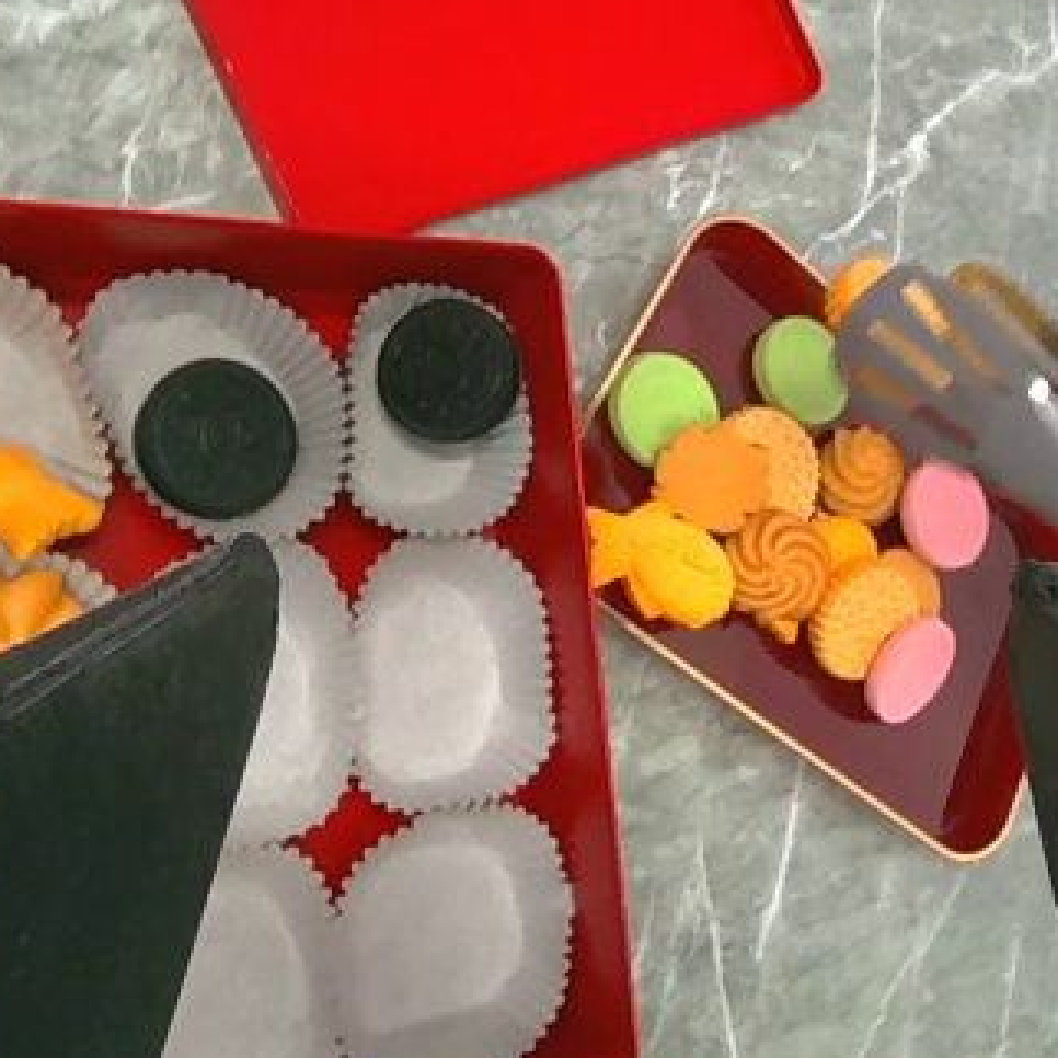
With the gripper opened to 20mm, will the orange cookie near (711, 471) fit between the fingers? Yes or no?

no

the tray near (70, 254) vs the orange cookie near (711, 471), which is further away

the orange cookie

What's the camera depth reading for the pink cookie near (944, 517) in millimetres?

around 519mm

